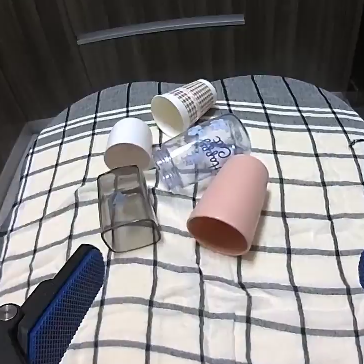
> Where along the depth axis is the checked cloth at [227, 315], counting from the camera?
around 0.305 metres
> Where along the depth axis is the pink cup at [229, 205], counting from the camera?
around 0.313 metres
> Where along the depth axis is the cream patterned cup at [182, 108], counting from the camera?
around 0.440 metres
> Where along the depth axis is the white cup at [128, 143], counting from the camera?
around 0.402 metres
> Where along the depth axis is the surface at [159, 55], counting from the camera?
around 1.011 metres
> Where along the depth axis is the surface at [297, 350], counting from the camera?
around 0.265 metres
